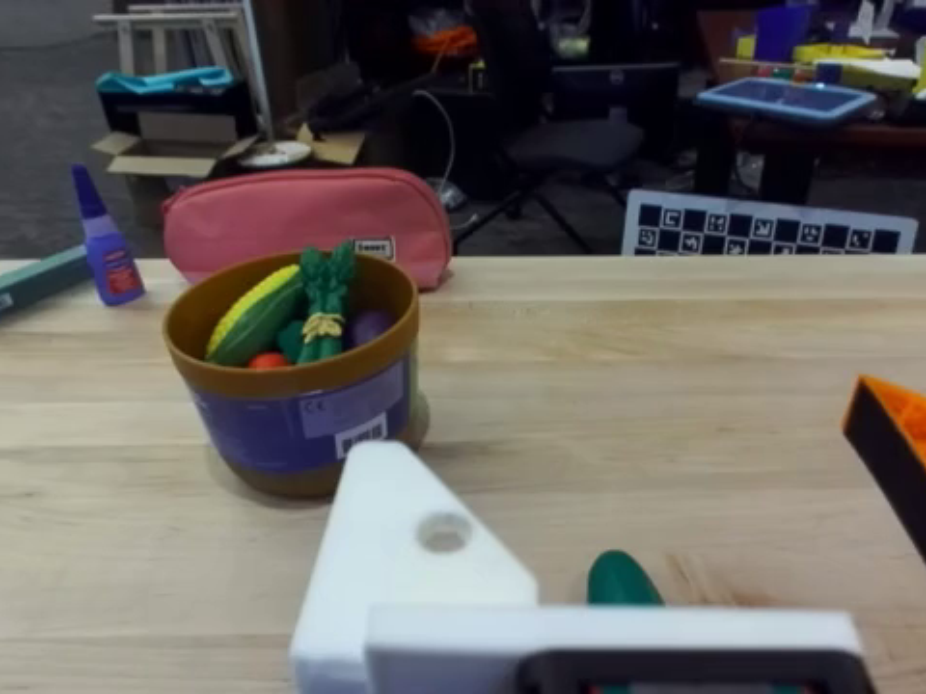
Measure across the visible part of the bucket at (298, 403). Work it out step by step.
Actual size ≈ 12.8 cm
Opposite edges: (201, 417), (419, 313)
Size in pixels = √((419 − 201)² + (417 − 313)²) = 242 px
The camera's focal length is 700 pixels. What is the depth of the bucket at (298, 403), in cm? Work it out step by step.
Depth = focal length × actual size / size in pixels = 700 × 12.8 / 242 = 37.0 cm
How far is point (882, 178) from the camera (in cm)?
338.4
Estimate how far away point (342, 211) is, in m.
0.576
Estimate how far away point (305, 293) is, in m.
0.420
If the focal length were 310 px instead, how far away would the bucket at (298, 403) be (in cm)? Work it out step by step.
Depth = focal length × actual size / size in pixels = 310 × 12.8 / 242 = 16.4 cm
